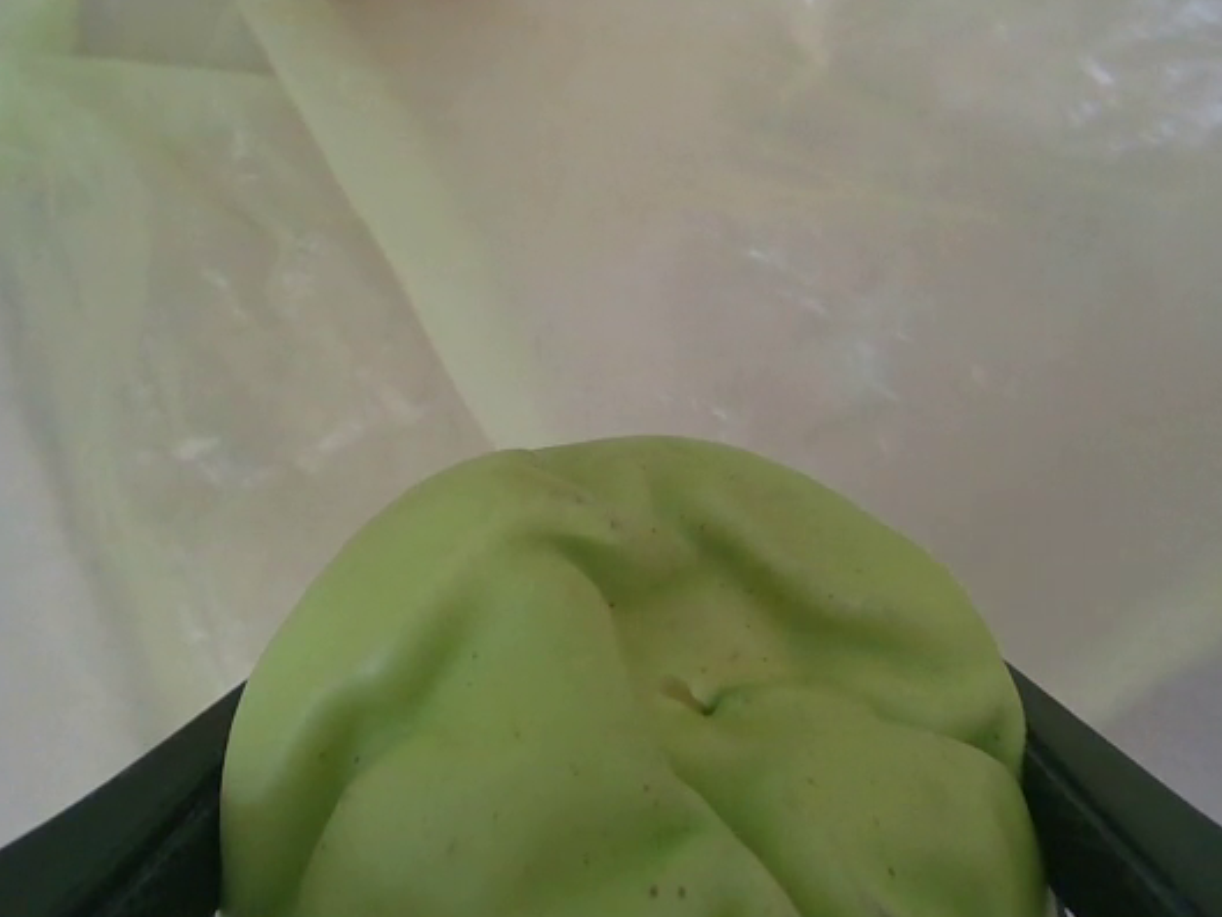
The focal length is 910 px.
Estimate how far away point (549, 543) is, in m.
0.077
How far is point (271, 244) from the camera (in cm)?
23.2
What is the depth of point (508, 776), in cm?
6.4
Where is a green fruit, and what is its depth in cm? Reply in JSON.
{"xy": [626, 714], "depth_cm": 6.9}
